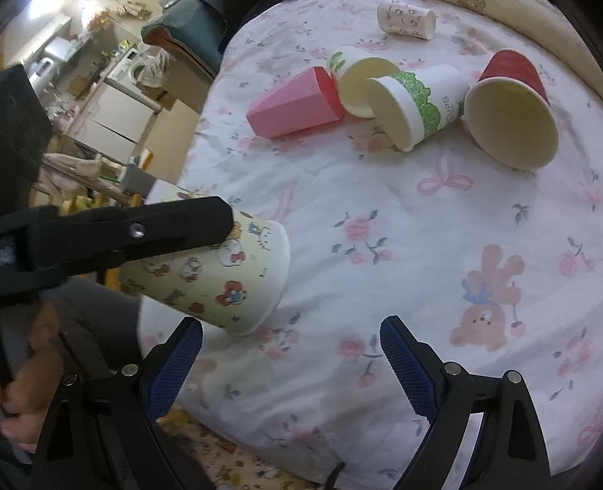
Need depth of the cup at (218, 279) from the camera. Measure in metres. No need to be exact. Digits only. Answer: 0.09
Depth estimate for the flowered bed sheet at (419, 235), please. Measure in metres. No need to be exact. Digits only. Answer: 0.17
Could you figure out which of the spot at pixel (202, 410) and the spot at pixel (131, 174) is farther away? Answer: spot at pixel (131, 174)
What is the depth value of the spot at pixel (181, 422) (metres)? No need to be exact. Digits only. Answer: 0.27
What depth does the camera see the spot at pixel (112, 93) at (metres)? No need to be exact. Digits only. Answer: 1.52
